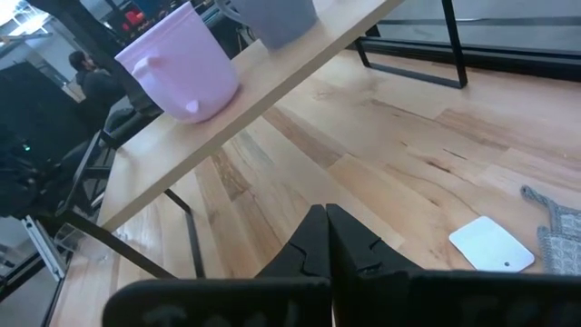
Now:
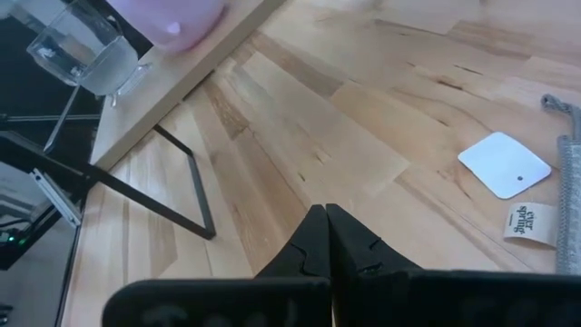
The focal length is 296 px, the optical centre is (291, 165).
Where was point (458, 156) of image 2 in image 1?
[449, 237]
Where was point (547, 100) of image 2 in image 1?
[526, 190]
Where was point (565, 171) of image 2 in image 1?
[546, 261]
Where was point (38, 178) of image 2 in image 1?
[29, 225]
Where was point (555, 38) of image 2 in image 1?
[527, 134]
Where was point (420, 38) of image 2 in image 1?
[412, 121]
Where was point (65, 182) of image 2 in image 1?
[56, 229]
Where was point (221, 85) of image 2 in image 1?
[225, 146]
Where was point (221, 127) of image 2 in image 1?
[221, 187]
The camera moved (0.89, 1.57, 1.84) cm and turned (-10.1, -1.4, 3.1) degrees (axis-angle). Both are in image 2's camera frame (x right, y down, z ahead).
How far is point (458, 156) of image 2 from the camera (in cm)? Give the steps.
Same point in image 1: (449, 237)
Lens distortion: small
Without the rotation = (449, 237) rotated by (10.1, 1.4, -3.1) degrees = (457, 175)
Disparity in y = 175 - 156 = 19 px
Pixels from centre = 175 - 165 = 10 px
Depth = (focal length * move down - pixels from centre * move ahead) / disparity = (296 * 1.57 - 10 * 1.84) / 19 = (464.72 - 18.4) / 19 = 446.32 / 19 = 23.5 cm
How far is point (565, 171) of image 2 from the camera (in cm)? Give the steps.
Same point in image 1: (546, 261)
Lens distortion: small
Without the rotation = (546, 261) rotated by (10.1, 1.4, -3.1) degrees = (553, 194)
Disparity in y = 194 - 171 = 23 px
Pixels from centre = 194 - 165 = 29 px
Depth = (focal length * move down - pixels from centre * move ahead) / disparity = (296 * 1.57 - 29 * 1.84) / 23 = (464.72 - 53.36) / 23 = 411.36 / 23 = 17.9 cm
